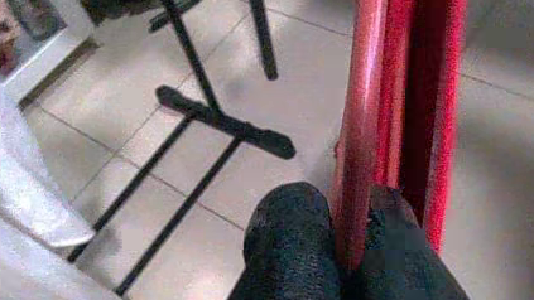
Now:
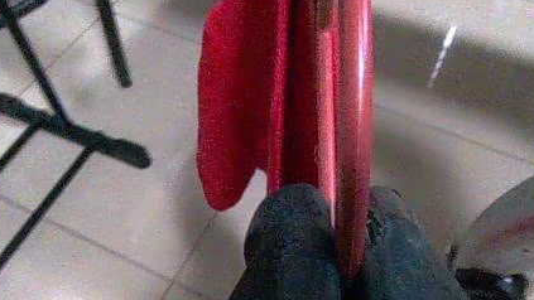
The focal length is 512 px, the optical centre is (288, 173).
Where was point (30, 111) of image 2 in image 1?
[187, 102]
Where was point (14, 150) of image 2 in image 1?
[173, 138]
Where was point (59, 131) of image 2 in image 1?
[212, 122]
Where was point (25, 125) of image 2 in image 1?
[183, 115]
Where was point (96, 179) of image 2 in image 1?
[243, 168]
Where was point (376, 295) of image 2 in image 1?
on the gripper
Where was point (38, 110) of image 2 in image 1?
[194, 101]
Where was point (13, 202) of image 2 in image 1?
[171, 186]
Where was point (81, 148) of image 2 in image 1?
[231, 137]
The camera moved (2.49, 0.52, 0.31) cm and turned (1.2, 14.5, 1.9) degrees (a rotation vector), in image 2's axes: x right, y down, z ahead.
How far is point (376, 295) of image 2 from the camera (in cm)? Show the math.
In image 1: it moves with the camera, so can't triangulate
Estimated depth ≈ 6.3 cm
